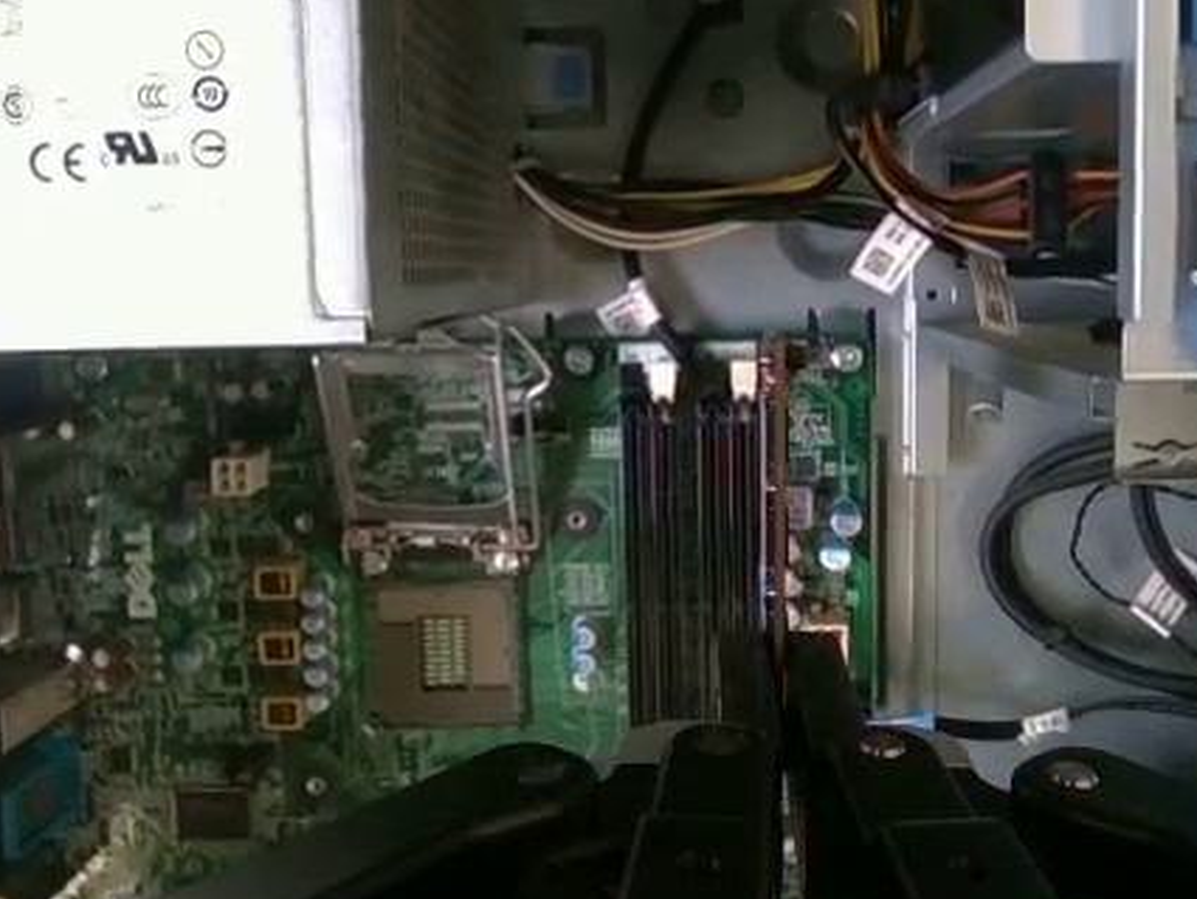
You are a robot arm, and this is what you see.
the empty processor socket located at (432, 632) grasp width (centimetres) = 4.1
camera depth of the empty processor socket located at (432, 632) (centimetres) = 30.5
